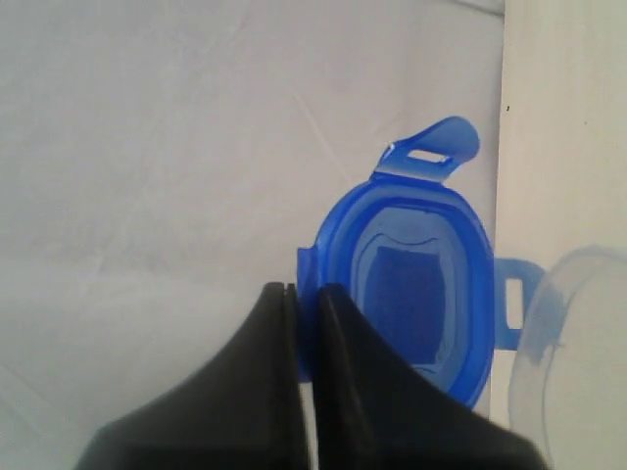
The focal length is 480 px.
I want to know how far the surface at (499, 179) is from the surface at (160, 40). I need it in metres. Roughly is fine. That's roughly 0.46 metres.
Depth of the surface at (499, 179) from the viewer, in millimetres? It's 588 millimetres away.
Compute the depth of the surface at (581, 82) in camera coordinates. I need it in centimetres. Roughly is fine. Close to 45 centimetres.
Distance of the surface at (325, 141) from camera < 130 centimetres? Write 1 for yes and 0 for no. 1
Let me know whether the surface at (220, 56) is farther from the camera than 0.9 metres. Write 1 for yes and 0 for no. 0
